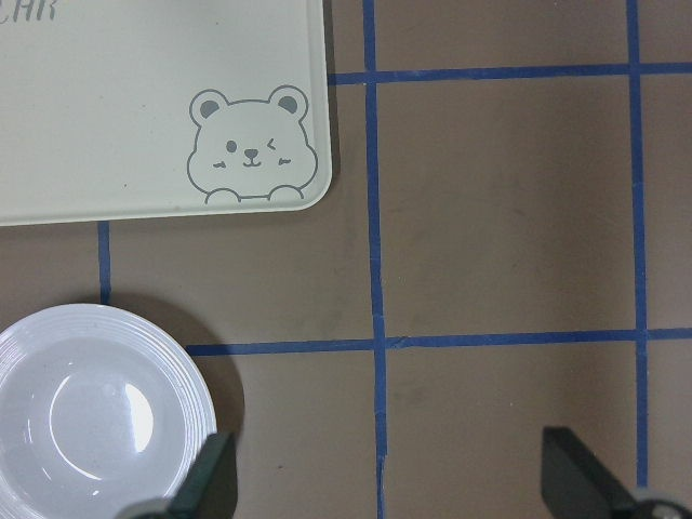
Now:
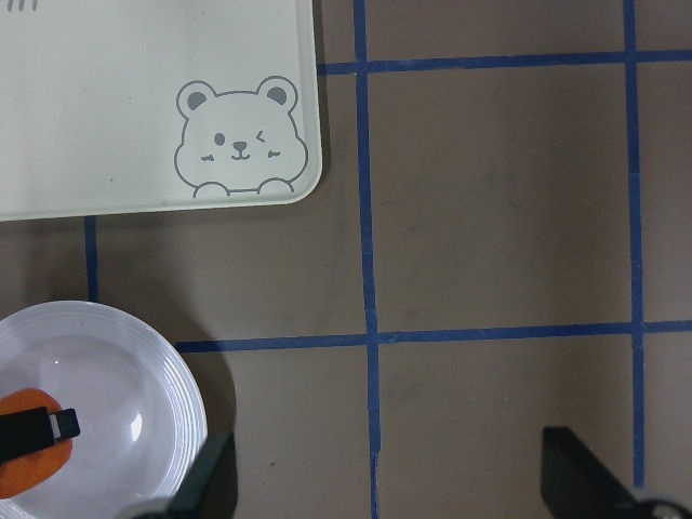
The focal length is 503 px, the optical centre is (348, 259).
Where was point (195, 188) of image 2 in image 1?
[206, 194]
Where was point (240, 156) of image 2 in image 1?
[251, 163]
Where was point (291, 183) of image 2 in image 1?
[301, 190]
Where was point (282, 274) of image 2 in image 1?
[291, 279]
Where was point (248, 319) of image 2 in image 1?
[257, 323]
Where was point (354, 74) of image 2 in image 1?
[363, 83]
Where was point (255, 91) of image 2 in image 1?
[267, 100]
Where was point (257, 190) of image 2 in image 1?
[268, 197]
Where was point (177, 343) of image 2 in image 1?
[187, 346]
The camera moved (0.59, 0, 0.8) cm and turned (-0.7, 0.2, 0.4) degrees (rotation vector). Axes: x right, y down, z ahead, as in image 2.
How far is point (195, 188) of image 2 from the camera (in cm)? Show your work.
Same point in image 1: (206, 194)
Lens distortion: small
With the camera's turn undone = (206, 194) rotated by (0.7, -0.2, -0.4) degrees = (203, 189)
Disparity in x = 203 − 195 = 8 px, too small to triangulate
Estimated depth ≈ 44.2 cm
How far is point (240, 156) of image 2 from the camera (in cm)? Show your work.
Same point in image 1: (251, 163)
Lens distortion: small
With the camera's turn undone = (251, 163) rotated by (0.7, -0.2, -0.4) degrees = (248, 157)
Disparity in x = 248 − 240 = 8 px, too small to triangulate
Estimated depth ≈ 44.0 cm
